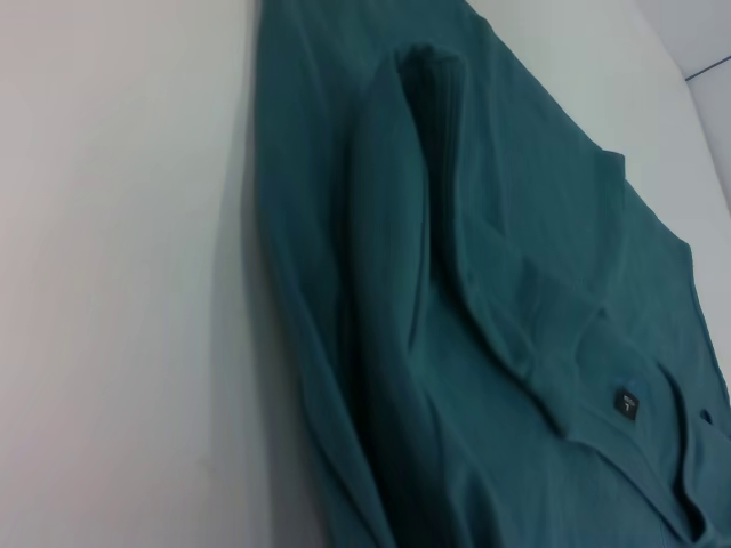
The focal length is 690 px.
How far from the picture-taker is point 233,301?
206mm

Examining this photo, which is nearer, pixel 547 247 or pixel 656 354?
pixel 547 247

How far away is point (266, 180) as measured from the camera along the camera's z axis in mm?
234

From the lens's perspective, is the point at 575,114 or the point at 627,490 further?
the point at 575,114

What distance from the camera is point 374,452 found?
22.4 cm

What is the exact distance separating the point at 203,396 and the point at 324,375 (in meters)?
0.044

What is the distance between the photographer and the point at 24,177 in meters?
0.170

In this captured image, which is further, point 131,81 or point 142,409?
point 131,81

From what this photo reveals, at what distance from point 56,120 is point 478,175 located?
22.6cm

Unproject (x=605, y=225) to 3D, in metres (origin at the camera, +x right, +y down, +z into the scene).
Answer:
(0.174, -0.037, 0.490)

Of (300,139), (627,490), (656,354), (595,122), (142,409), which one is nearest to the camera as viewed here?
(142,409)

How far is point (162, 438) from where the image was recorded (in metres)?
0.172

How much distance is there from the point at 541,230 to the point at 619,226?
0.453 ft

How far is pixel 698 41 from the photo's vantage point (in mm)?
1028

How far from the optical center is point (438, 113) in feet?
0.920

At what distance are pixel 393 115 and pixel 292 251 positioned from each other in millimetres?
78

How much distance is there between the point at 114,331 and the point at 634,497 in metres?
0.295

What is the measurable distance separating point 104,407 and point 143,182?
0.217 ft

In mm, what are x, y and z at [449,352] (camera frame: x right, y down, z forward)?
(37, 29, 277)

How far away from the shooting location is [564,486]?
11.97 inches

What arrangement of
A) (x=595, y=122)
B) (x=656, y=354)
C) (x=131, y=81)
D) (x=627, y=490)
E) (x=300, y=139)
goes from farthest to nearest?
(x=595, y=122) → (x=656, y=354) → (x=627, y=490) → (x=300, y=139) → (x=131, y=81)

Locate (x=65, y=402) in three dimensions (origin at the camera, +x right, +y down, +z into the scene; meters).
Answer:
(-0.065, 0.028, 0.157)

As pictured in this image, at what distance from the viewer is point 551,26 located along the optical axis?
589mm
